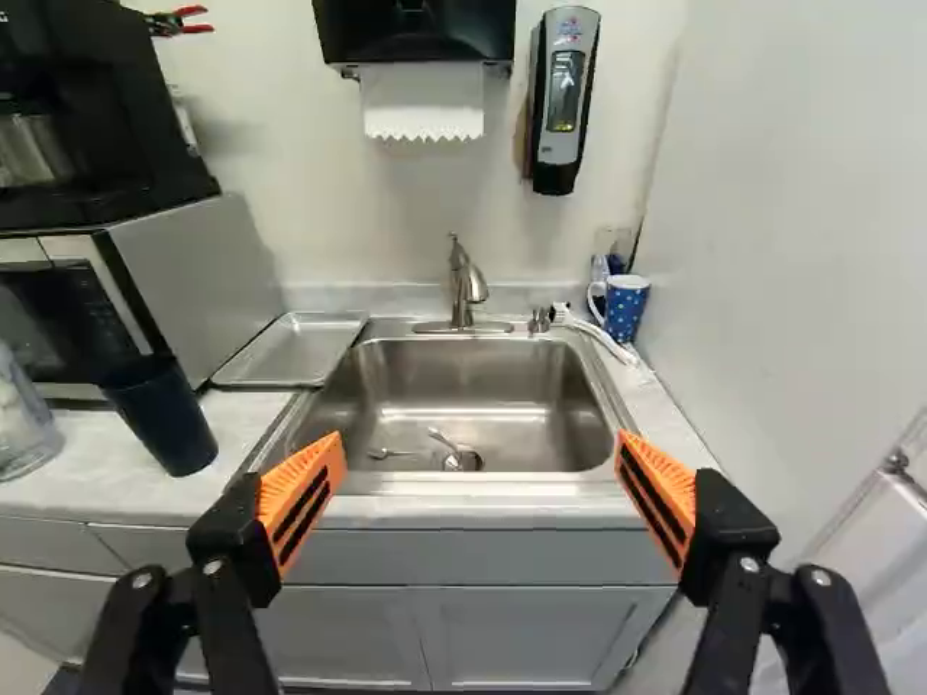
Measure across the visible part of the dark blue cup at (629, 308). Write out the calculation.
Real size ≈ 7.3 cm
Endpoints: (608, 307), (644, 310)
Apparent size = sqrt((644 - 608)^2 + (310 - 307)^2) = 36 px
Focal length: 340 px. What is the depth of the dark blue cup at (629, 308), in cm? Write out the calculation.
Depth = focal length * real size / apparent size = 340 * 7.3 / 36 = 68.9 cm
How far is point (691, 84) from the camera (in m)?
0.560
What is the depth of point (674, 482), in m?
0.133
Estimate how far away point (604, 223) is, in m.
0.791
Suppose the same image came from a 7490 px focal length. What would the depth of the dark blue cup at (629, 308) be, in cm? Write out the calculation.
Depth = focal length * real size / apparent size = 7490 * 7.3 / 36 = 1518.8 cm
